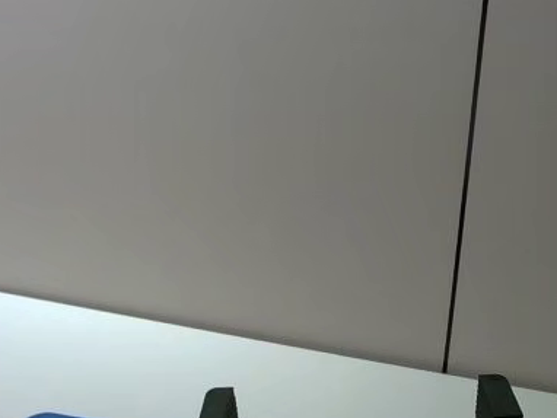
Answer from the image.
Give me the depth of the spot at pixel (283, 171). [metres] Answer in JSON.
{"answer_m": 0.553}

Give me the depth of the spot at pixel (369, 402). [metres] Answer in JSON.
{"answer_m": 0.507}

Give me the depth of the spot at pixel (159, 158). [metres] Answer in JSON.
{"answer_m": 0.601}

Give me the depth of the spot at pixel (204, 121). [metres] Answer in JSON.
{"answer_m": 0.568}

